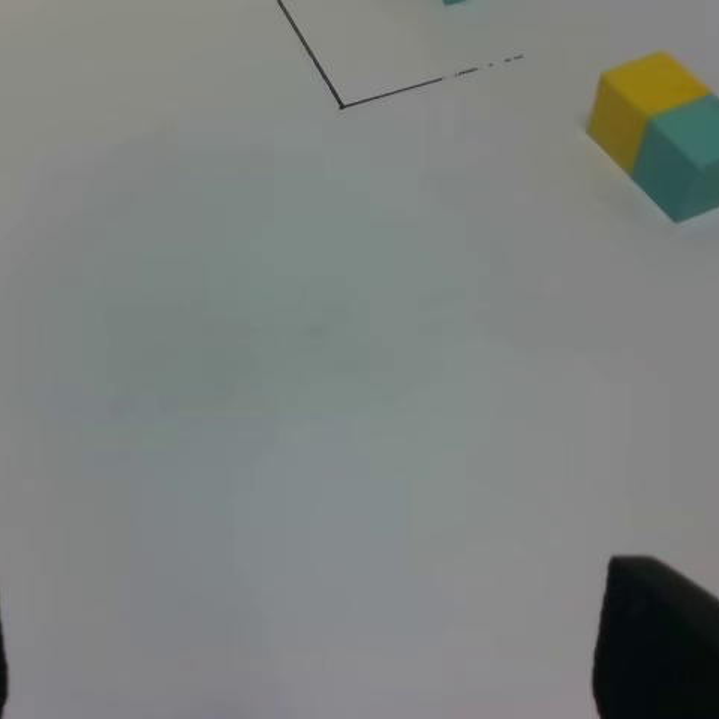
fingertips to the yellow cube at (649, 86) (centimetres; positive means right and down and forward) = (+18.0, -2.5, +36.9)
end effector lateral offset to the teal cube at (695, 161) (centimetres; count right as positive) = +18.9
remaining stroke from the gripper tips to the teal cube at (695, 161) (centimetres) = 32.3
